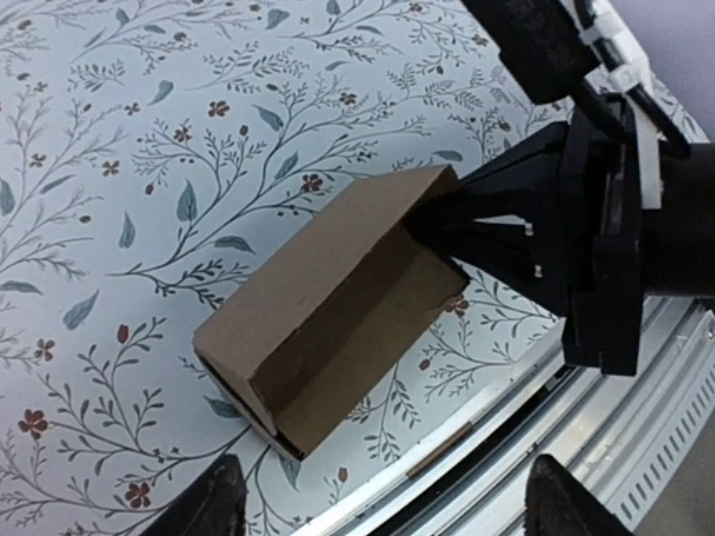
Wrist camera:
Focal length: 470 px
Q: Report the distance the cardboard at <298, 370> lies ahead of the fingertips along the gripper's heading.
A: approximately 0.073m
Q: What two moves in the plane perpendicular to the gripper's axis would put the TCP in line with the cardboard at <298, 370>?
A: 0.033m to the left, 0.030m down
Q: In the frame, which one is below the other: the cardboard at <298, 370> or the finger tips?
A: the finger tips
